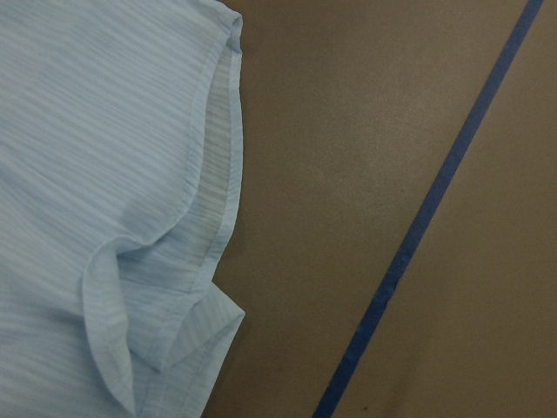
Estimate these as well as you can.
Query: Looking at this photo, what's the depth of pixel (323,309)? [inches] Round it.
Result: 9 in
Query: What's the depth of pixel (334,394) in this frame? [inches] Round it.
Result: 9 in
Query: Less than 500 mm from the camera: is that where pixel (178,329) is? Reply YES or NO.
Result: YES
